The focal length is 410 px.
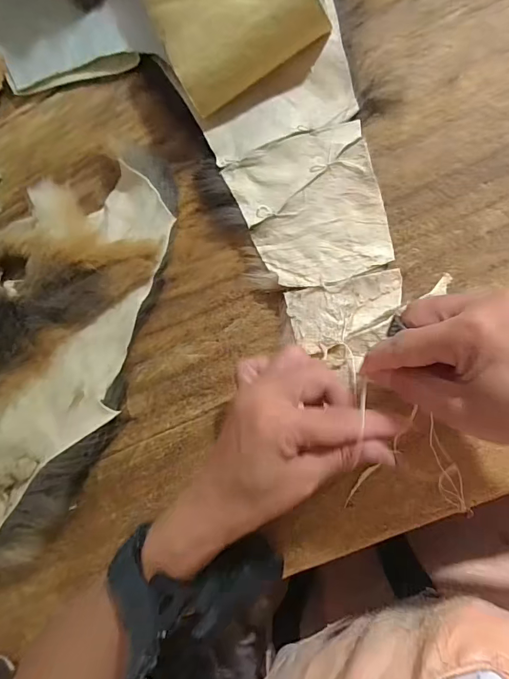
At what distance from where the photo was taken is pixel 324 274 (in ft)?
0.921

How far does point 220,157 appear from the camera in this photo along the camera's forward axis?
1.017 feet

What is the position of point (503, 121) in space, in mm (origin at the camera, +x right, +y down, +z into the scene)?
(169, -144, 257)

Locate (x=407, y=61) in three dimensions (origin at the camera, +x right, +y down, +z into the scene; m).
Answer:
(0.111, -0.193, 0.281)

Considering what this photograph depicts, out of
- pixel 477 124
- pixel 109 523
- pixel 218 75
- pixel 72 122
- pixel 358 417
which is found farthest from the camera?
pixel 72 122

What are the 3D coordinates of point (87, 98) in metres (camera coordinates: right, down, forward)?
(-0.131, -0.199, 0.370)

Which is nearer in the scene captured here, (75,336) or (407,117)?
(407,117)

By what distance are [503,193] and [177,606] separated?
0.320 meters

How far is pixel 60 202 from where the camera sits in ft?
1.167

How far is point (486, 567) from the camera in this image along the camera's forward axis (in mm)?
314

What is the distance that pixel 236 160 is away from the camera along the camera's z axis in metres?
0.306

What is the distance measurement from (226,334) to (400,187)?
0.163m

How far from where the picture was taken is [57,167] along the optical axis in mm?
370

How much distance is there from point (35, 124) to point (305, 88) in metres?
0.242

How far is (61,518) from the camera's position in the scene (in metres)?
0.327

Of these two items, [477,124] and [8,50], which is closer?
[477,124]

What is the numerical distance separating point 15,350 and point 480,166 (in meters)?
0.360

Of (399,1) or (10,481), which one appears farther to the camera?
(10,481)

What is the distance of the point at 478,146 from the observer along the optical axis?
26.1 centimetres

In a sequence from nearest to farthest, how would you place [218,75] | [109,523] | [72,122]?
[218,75], [109,523], [72,122]

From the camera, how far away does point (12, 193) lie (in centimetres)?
38.7

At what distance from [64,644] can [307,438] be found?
0.627 ft

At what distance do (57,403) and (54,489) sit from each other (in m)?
0.063
